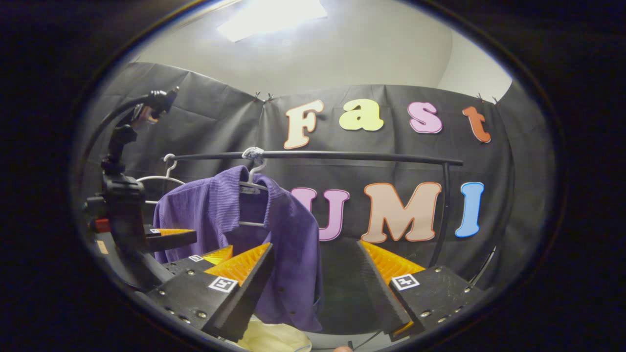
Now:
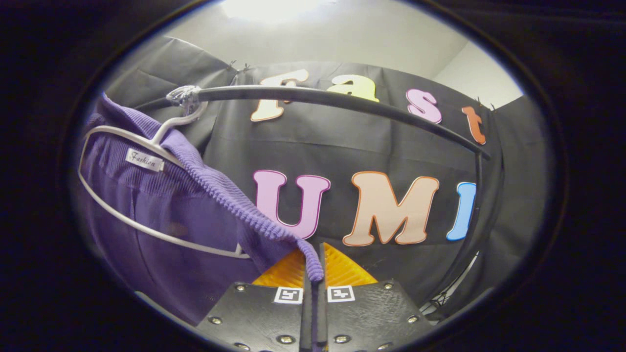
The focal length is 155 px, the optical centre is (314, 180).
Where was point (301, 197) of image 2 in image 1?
[328, 207]
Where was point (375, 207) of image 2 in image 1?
[384, 211]
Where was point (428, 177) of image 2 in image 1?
[429, 183]
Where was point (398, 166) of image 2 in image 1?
[402, 176]
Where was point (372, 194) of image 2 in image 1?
[381, 201]
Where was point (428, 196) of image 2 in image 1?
[432, 199]
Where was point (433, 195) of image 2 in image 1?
[436, 198]
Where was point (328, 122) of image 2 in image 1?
[344, 146]
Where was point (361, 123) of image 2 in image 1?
[370, 144]
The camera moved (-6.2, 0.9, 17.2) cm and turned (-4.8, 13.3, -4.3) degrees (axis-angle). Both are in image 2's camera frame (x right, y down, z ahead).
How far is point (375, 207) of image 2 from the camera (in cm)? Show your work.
Same point in image 1: (384, 211)
Lens distortion: too large to triangulate
Depth by eye: about 48.1 cm
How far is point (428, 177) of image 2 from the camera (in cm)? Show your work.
Same point in image 1: (429, 183)
Lens distortion: too large to triangulate
Depth by eye: about 46.7 cm
